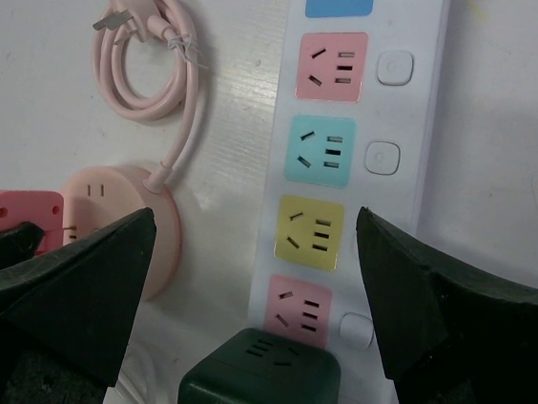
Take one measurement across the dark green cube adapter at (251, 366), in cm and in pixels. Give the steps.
Real size ≈ 6.8 cm
Endpoints: (195, 366), (339, 366)
Apparent size = 339 - 195 = 144 px
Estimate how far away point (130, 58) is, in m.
0.28
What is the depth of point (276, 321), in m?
0.20
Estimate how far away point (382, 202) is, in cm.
17.5
